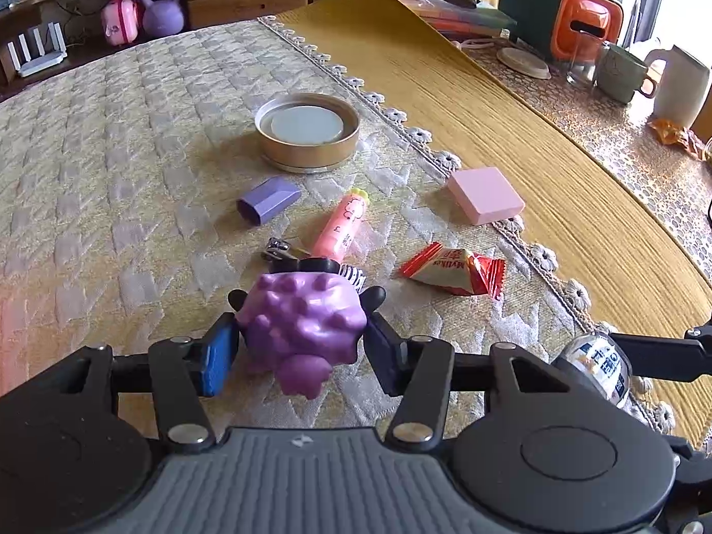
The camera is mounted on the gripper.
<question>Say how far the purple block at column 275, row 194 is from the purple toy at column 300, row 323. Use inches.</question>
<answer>about 4.4 in</answer>
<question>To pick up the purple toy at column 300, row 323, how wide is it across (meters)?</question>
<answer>about 0.044 m</answer>
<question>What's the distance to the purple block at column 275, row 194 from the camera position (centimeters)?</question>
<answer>about 22.5 cm</answer>
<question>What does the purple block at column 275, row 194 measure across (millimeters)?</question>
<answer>about 20 mm</answer>
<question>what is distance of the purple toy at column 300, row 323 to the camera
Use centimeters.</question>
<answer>about 12.6 cm</answer>
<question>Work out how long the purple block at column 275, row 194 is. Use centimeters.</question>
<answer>about 3.8 cm</answer>
